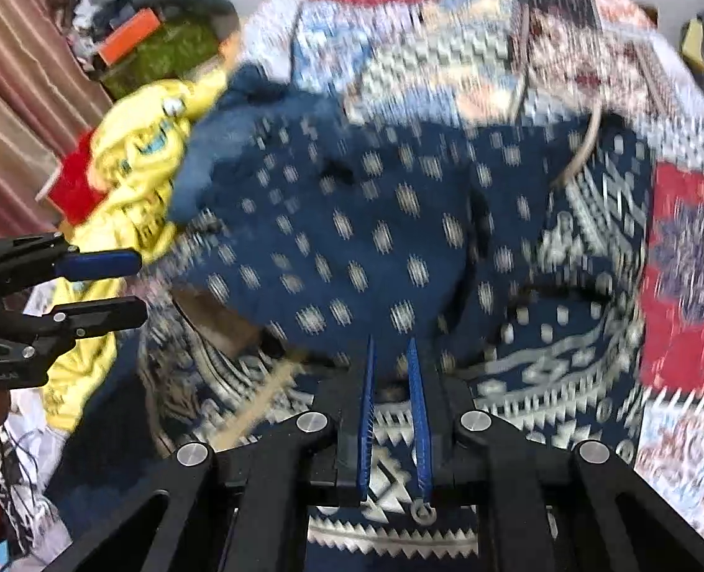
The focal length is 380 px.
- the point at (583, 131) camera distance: 0.224 m
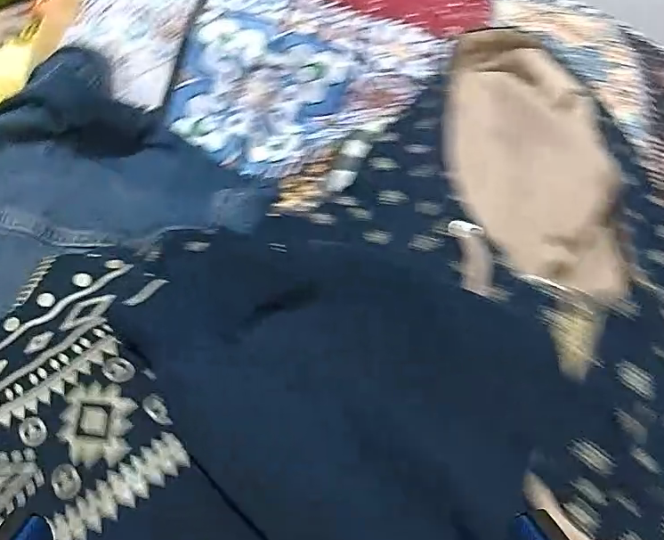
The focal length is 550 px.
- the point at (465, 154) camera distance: 0.317 m
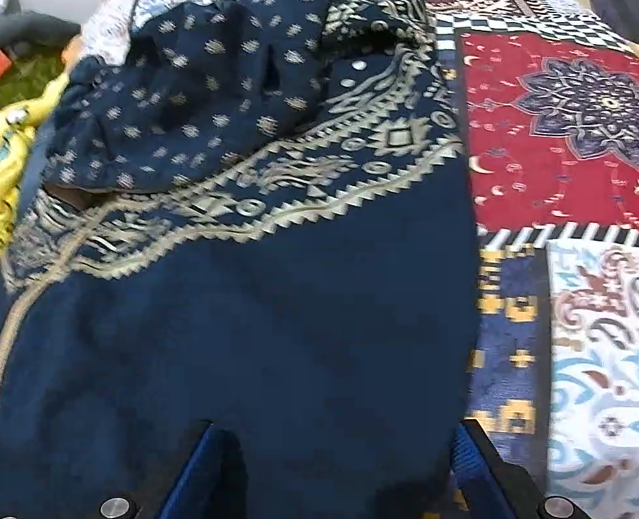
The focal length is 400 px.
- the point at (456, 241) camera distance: 0.151 m
